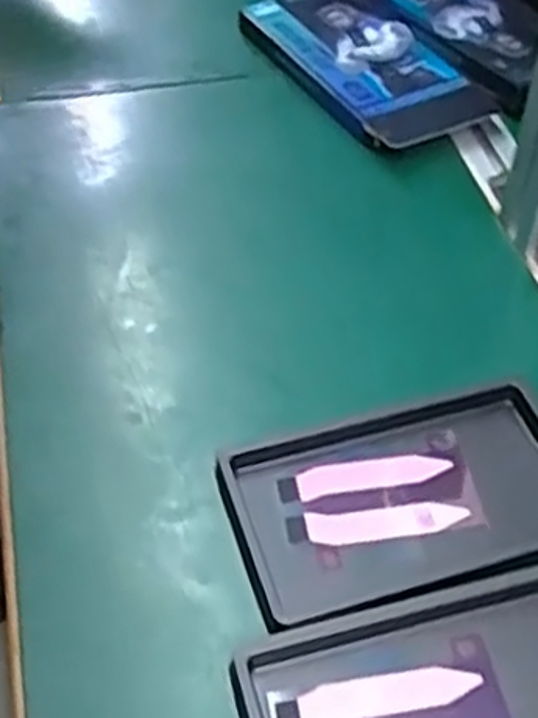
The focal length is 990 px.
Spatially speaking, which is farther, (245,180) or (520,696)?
(245,180)

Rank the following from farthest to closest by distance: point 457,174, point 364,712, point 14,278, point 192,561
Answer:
point 457,174, point 14,278, point 192,561, point 364,712

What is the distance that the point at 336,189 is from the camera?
2.045ft

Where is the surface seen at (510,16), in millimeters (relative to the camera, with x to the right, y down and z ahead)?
(174, -246, 696)

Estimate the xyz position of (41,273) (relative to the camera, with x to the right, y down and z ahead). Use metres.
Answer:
(-0.128, -0.048, 0.554)

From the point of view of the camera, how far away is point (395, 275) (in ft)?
1.958

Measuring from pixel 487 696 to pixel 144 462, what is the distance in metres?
0.179

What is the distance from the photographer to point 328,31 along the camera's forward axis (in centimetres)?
68.8

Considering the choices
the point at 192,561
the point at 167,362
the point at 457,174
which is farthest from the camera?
the point at 457,174

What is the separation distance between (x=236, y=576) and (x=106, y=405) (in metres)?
0.109

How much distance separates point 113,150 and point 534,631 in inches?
14.67

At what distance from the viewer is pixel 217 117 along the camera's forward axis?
2.071 feet

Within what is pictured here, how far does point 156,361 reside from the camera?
0.501 meters

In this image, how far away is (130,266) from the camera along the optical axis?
541mm

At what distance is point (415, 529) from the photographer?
1.451 ft

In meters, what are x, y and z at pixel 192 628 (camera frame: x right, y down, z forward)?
(-0.031, 0.110, 0.409)

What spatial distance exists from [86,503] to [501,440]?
0.198 metres

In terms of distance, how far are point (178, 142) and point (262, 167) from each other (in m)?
0.055

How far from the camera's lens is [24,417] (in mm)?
480

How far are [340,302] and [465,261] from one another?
0.078 meters

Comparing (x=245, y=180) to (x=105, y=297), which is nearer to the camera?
(x=105, y=297)

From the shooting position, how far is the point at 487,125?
0.625 metres

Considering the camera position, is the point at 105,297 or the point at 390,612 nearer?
the point at 390,612
